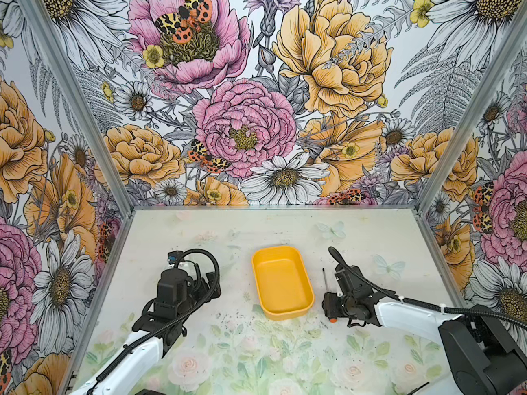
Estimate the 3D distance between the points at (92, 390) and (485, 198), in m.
1.092
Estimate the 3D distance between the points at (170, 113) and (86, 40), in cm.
27.0
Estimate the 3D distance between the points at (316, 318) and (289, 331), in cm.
9.3
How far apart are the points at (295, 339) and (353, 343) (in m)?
0.166
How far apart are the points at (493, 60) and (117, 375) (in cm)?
117.7
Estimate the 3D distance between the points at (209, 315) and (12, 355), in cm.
47.4
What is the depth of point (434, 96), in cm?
94.3
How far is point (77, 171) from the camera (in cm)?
94.9
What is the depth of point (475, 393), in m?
0.465
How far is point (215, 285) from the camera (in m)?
0.653
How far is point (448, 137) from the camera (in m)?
1.049
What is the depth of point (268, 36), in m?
0.822
